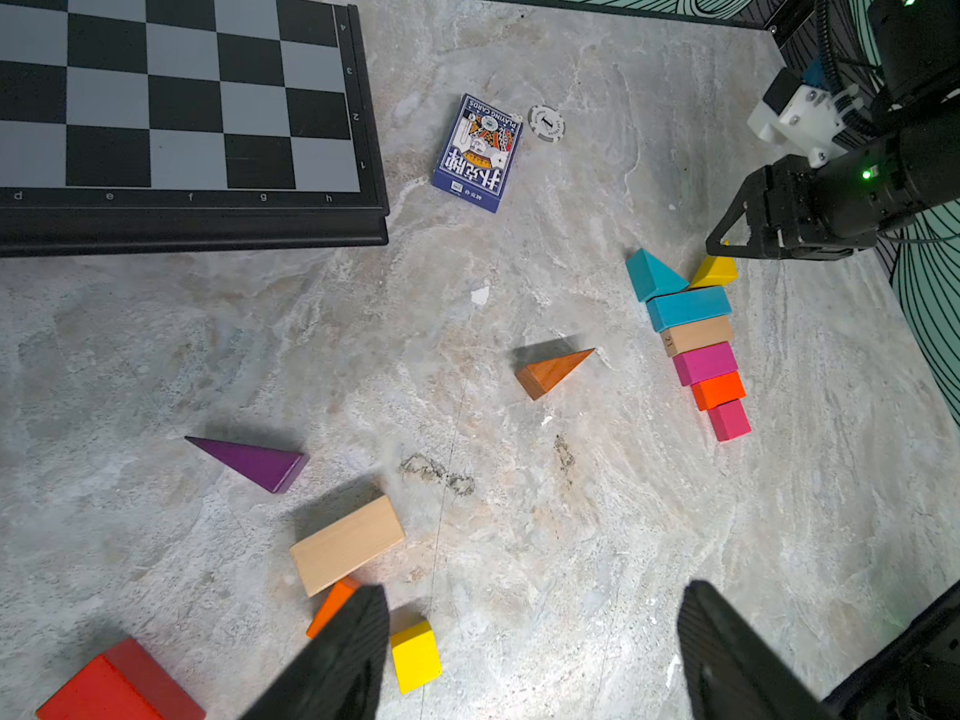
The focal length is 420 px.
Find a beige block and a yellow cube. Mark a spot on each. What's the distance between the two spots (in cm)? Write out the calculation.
Beige block: at (365, 533), depth ≈ 25.3 cm
Yellow cube: at (415, 647), depth ≈ 24.9 cm
Difference in the image plane ≈ 6.9 cm
Depth difference = 25.3 - 24.9 = 0.4 cm
Distance = √(difference in the image plane² + depth difference²) = √(6.9² + 0.4²) = 6.9 cm
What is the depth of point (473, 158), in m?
0.359
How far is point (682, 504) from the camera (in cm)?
36.3
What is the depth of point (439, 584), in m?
0.285
